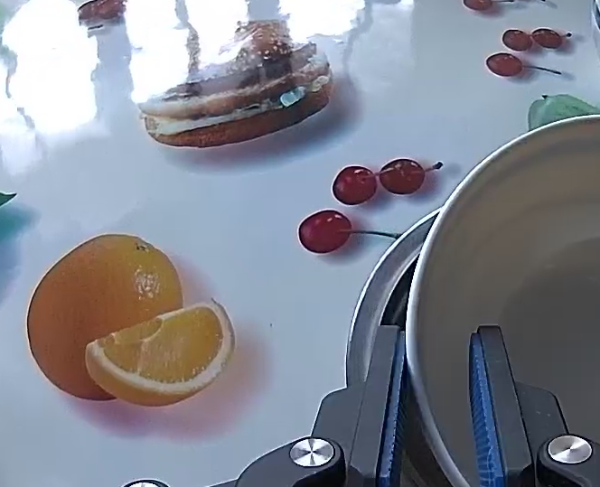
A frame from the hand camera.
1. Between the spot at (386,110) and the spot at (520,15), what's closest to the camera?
The spot at (386,110).
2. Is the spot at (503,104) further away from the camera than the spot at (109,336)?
Yep.
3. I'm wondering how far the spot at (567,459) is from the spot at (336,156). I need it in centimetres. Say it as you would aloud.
Eighteen centimetres.
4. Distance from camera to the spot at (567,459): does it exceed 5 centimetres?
Yep.
